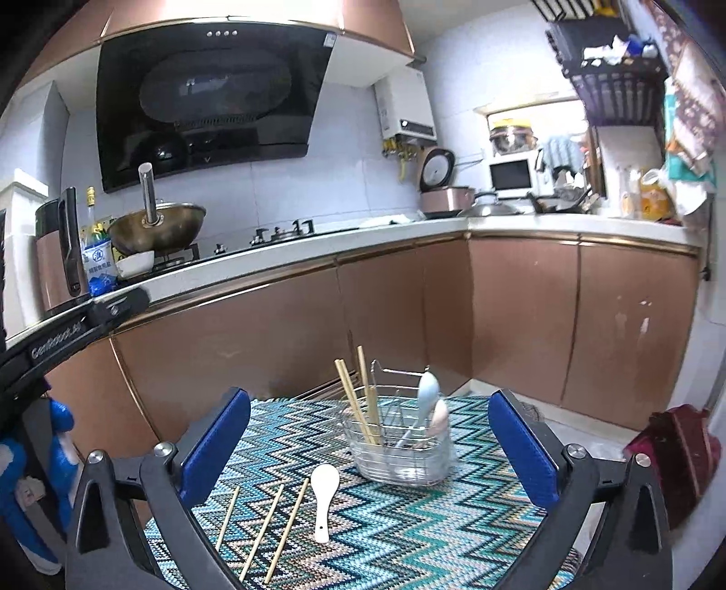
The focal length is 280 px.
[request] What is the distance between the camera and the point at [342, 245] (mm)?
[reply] The depth is 689 mm.
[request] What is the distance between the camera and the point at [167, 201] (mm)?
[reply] The depth is 826 mm.
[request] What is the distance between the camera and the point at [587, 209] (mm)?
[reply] The depth is 864 mm.
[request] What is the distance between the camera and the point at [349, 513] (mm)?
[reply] The depth is 309 mm.
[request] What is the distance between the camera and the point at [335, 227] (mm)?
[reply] The depth is 1302 mm.
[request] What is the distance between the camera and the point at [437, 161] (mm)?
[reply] The depth is 1412 mm.
